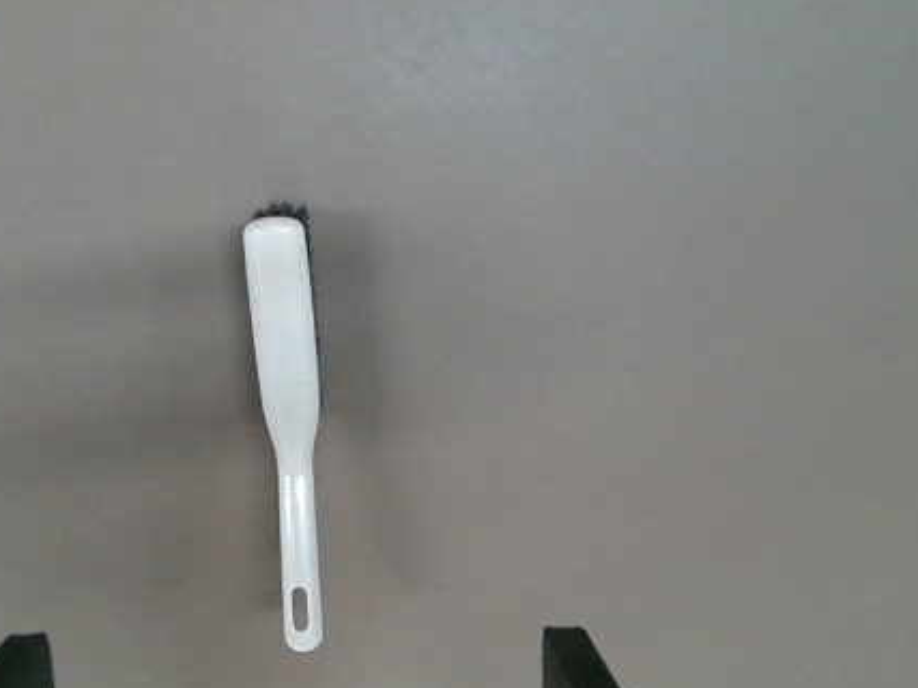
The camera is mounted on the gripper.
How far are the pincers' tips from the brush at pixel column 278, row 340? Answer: Approx. 14.9 inches.
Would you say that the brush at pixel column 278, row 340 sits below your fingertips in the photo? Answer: No.
